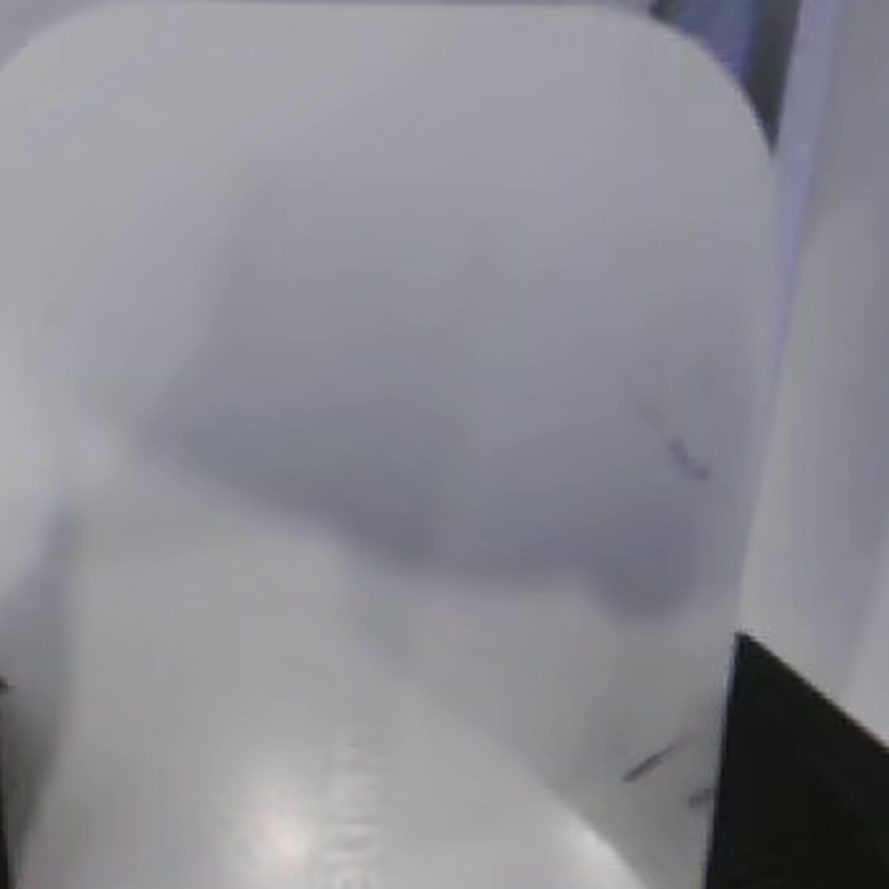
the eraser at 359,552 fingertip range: 3 centimetres
